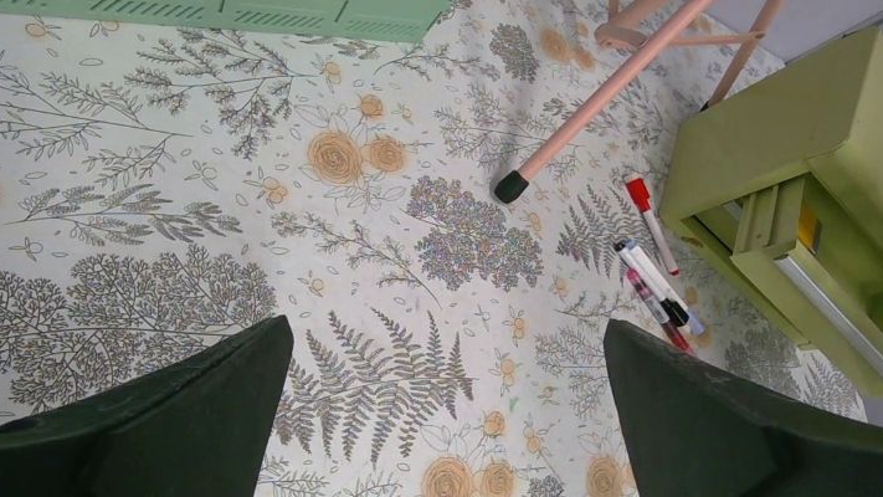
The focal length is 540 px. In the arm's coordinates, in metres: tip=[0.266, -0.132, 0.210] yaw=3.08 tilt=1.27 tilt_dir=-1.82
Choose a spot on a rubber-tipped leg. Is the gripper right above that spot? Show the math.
Rubber-tipped leg: at (511, 186)
Going straight down, the gripper lands at: (266, 393)
Gap right in the picture ≈ 0.168 m
Gap up in the picture ≈ 0.171 m
Picture right, in the arm's axes = (cos(yaw), sin(yaw)) = (cos(3.08), sin(3.08)) = (-0.998, 0.062)
Picture up, in the arm's axes = (-sin(yaw), cos(yaw)) = (-0.062, -0.998)
Move = gap right * picture right + gap up * picture up = 0.168 * (-0.998, 0.062) + 0.171 * (-0.062, -0.998) = (-0.178, -0.160) m
New position = tip + move = (0.266, -0.132) + (-0.178, -0.160) = (0.088, -0.292) m
Length of the move = sqrt((-0.178)^2 + (-0.160)^2) = 0.239 m
Lined up (within 0.02 m)? 0.239 >= 0.02, so no
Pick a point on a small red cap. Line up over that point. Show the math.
Small red cap: at (635, 186)
Going straight down, the gripper lands at: (266, 393)
Gap right in the picture ≈ 0.332 m
Gap up in the picture ≈ 0.221 m
Picture right, in the arm's axes = (cos(yaw), sin(yaw)) = (cos(3.08), sin(3.08)) = (-0.998, 0.062)
Picture up, in the arm's axes = (-sin(yaw), cos(yaw)) = (-0.062, -0.998)
Move = gap right * picture right + gap up * picture up = 0.332 * (-0.998, 0.062) + 0.221 * (-0.062, -0.998) = (-0.345, -0.200) m
New position = tip + move = (0.266, -0.132) + (-0.345, -0.200) = (-0.079, -0.332) m
Length of the move = sqrt((-0.345)^2 + (-0.200)^2) = 0.399 m
Lined up to begin with (within 0.02 m)? 0.399 >= 0.02, so no
